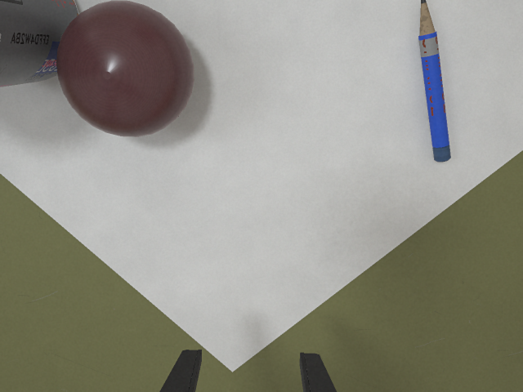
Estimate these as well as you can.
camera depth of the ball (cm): 19
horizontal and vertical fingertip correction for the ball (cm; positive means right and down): [-6, -12]
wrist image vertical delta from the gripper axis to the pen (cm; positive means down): -11
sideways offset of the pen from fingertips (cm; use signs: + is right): 11
